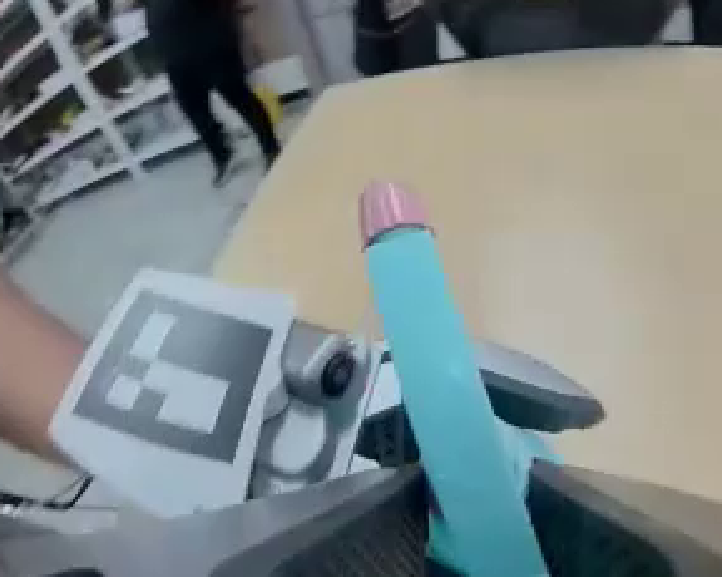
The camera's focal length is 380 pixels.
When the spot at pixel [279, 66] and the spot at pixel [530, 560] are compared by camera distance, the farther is the spot at pixel [279, 66].
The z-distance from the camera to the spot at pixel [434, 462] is 3.7 in.
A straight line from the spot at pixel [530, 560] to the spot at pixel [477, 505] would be 1.4 in long.
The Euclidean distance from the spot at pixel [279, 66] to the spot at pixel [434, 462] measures 134.5 in.
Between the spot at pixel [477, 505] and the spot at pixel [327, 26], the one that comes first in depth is the spot at pixel [477, 505].
